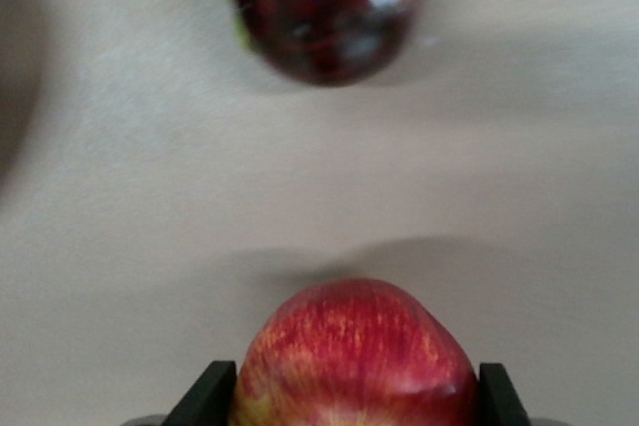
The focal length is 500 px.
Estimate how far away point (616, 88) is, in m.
0.190
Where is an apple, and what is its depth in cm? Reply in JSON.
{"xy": [353, 412], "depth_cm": 12.6}
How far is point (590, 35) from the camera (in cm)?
18.5
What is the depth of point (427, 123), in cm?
19.1
